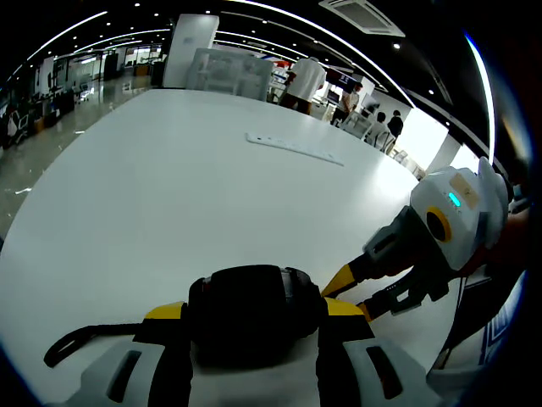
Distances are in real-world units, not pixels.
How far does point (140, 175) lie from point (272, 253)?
8.14 inches

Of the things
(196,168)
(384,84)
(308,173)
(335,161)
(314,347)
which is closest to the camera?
(314,347)

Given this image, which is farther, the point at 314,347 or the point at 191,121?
the point at 191,121

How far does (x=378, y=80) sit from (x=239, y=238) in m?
6.557

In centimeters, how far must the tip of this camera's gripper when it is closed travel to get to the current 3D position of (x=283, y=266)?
6.7

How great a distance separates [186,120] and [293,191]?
0.301 m

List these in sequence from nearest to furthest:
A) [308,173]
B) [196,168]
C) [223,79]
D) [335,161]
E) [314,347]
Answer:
[314,347] < [196,168] < [308,173] < [335,161] < [223,79]

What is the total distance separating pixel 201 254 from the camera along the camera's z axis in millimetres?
164

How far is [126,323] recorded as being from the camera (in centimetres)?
9.6

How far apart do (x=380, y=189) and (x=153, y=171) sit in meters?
0.517

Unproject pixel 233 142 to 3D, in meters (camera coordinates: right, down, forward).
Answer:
(-0.055, -0.137, 0.327)

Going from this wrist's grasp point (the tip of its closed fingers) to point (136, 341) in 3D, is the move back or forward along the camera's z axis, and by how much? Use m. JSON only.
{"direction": "back", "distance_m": 0.063}

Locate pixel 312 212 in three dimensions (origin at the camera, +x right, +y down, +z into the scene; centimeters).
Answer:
(7.2, -0.2, 25.1)

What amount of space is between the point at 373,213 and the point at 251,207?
25.1 centimetres

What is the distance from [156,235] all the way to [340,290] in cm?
19.7

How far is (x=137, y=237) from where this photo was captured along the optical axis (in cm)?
15.2

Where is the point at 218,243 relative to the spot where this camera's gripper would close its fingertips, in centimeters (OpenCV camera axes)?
(-4.7, -2.8, 6.2)

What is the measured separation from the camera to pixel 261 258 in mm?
180

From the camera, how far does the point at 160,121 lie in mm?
329

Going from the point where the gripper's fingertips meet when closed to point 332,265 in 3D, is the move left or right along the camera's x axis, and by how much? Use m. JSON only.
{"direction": "right", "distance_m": 0.081}

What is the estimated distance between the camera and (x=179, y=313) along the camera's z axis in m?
0.082

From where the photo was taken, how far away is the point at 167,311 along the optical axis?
8.2 cm

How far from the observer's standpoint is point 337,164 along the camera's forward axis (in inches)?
16.06

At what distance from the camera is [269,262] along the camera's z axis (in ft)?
0.587

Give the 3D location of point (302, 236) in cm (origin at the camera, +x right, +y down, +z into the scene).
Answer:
(5.1, 2.8, 21.6)

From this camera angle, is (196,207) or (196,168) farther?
(196,168)
